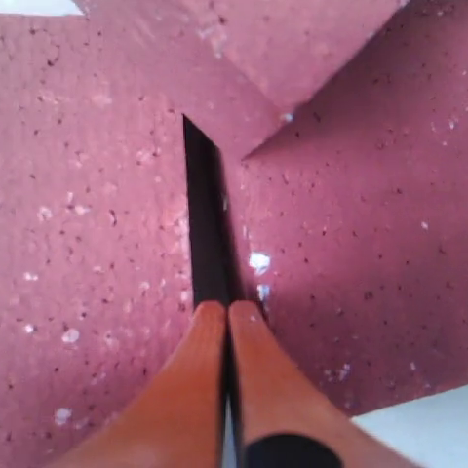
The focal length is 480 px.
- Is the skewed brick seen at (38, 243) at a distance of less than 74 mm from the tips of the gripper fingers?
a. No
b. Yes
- b
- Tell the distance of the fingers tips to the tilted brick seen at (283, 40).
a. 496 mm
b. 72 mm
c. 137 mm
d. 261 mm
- b
